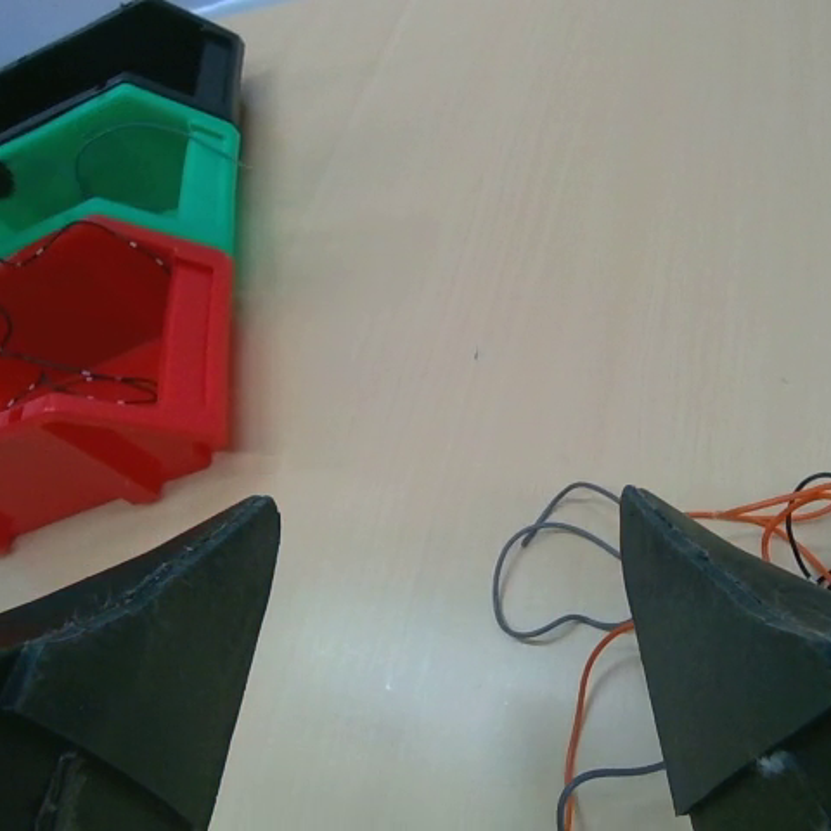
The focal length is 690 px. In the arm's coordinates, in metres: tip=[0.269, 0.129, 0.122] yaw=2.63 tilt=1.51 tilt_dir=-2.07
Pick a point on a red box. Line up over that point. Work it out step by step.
Red box: at (0, 468)
Spot straight below the gripper: (562, 649)
Gap right in the image: about -0.217 m
Gap up in the image: about 0.081 m
Image right, in the arm's axes = (cos(yaw), sin(yaw)) = (cos(2.63), sin(2.63)) = (-0.872, 0.490)
Image up, in the arm's axes = (-sin(yaw), cos(yaw)) = (-0.490, -0.872)
Move = gap right * image right + gap up * image up = -0.217 * (-0.872, 0.490) + 0.081 * (-0.490, -0.872) = (0.150, -0.177) m
New position = tip + move = (0.269, 0.129) + (0.150, -0.177) = (0.419, -0.048) m
Distance to move = sqrt(0.150^2 + (-0.177)^2) = 0.232 m
Lined up already (within 0.02 m)? 0.232 >= 0.02, so no
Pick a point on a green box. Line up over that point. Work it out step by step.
Green box: at (134, 156)
Spot straight below the gripper: (562, 649)
Gap right in the image: about -0.224 m
Gap up in the image: about 0.309 m
Image right, in the arm's axes = (cos(yaw), sin(yaw)) = (cos(2.63), sin(2.63)) = (-0.872, 0.490)
Image up, in the arm's axes = (-sin(yaw), cos(yaw)) = (-0.490, -0.872)
Move = gap right * image right + gap up * image up = -0.224 * (-0.872, 0.490) + 0.309 * (-0.490, -0.872) = (0.044, -0.379) m
New position = tip + move = (0.269, 0.129) + (0.044, -0.379) = (0.313, -0.250) m
Distance to move = sqrt(0.044^2 + (-0.379)^2) = 0.382 m
Lined up already (within 0.02 m)? 0.382 >= 0.02, so no
